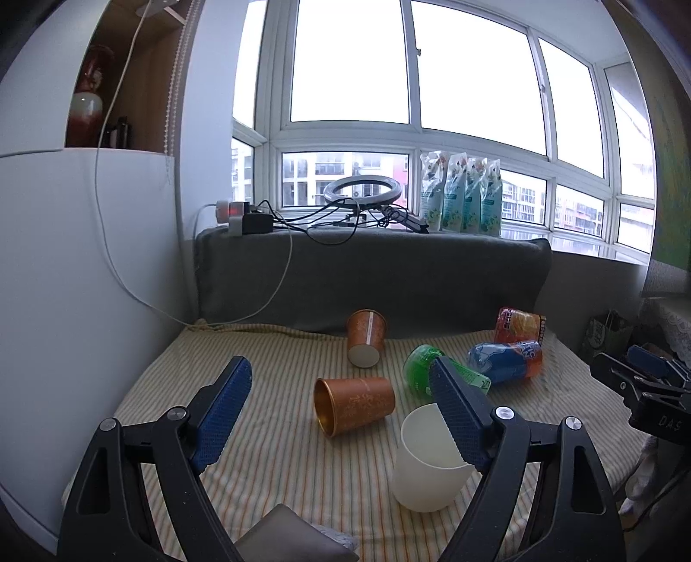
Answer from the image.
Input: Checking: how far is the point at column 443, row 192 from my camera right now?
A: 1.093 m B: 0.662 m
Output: B
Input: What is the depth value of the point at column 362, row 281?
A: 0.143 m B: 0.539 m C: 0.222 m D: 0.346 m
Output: B
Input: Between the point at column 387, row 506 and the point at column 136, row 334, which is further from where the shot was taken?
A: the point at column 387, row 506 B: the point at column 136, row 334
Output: B
